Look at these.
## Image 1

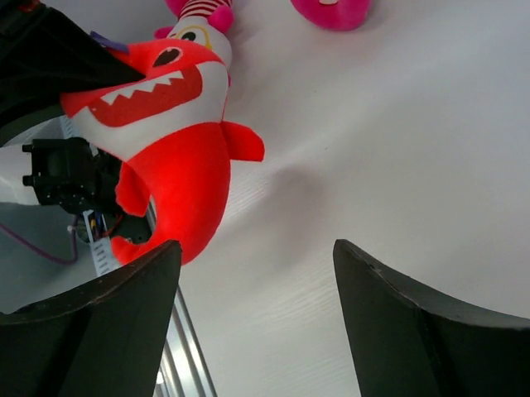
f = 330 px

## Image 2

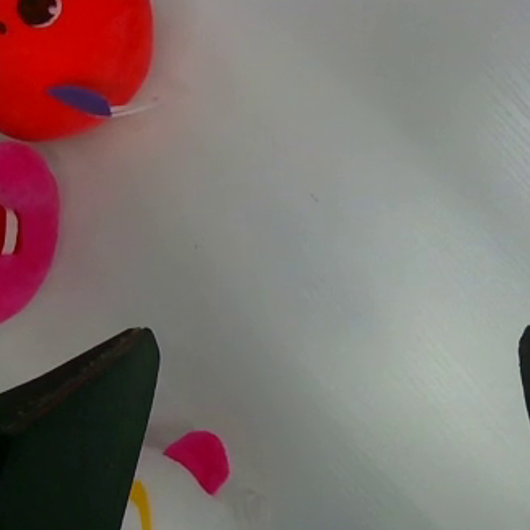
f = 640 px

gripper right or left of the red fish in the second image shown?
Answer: Right.
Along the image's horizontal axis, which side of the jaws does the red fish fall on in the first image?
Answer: Left.
